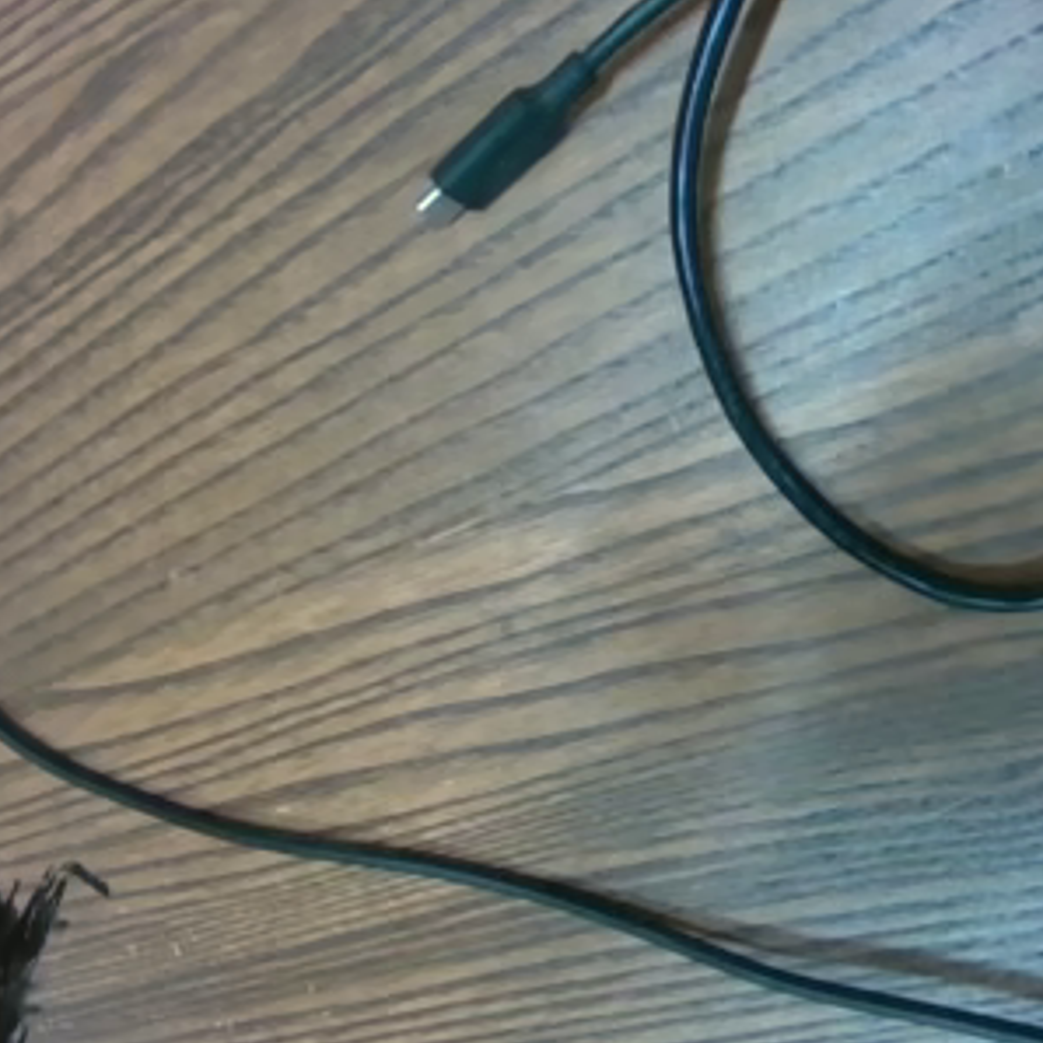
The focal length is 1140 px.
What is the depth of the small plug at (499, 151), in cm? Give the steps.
True span ≈ 4.5 cm
Endpoints: (422, 223), (592, 66)
Span in the image = √((592 - 422)² + (223 - 66)²) = 231 px
Depth = focal length × true span / span in the image = 1140 × 4.5 / 231 = 22.2 cm
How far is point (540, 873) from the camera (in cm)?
23.1
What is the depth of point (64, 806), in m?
0.266
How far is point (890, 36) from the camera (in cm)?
19.2
